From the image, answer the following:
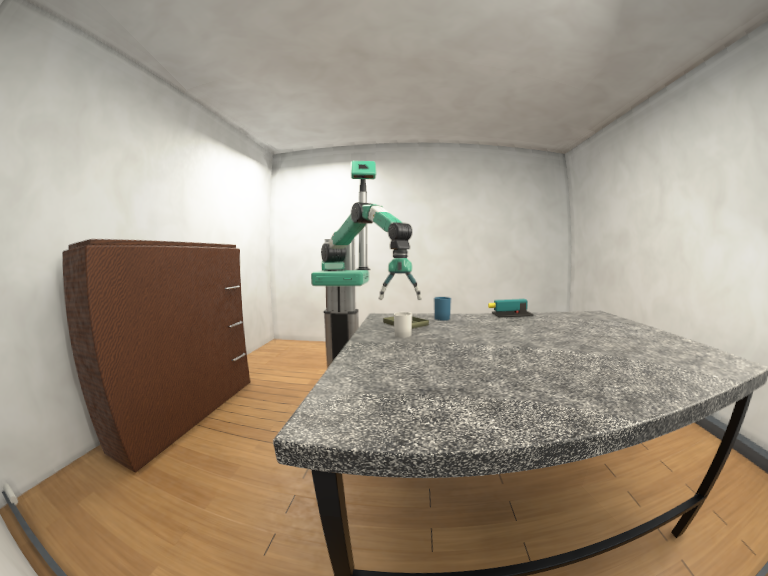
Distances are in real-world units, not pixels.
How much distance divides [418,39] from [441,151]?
2.023m

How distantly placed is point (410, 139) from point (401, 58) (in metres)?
1.662

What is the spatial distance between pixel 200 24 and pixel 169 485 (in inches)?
103.13

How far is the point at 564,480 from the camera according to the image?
3.469 ft

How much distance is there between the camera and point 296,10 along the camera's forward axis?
3.683ft

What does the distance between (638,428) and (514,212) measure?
11.452 feet

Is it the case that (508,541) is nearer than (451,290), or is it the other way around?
(508,541)

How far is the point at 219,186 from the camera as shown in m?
2.525

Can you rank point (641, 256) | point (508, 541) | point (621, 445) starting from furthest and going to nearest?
point (641, 256)
point (508, 541)
point (621, 445)

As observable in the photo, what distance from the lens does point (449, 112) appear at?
257.2 centimetres

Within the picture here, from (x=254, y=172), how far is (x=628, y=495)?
4.395 meters

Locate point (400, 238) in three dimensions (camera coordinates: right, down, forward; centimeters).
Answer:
(6.2, -18.7, 109.9)

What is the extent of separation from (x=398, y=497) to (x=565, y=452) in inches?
40.33

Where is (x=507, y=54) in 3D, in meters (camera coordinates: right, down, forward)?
(0.892, -1.686, 1.513)

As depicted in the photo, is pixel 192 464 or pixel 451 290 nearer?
pixel 192 464

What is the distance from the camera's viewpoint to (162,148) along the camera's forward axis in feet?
5.447

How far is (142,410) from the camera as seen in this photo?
111.8 centimetres

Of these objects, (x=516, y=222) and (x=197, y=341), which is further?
(x=516, y=222)

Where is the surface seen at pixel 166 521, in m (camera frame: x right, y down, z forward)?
(-0.947, 1.017, 0.729)

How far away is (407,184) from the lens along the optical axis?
3515 millimetres

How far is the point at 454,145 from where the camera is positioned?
3.406 meters

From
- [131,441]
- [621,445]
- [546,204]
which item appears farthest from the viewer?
[546,204]

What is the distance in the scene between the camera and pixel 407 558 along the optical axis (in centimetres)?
76.1
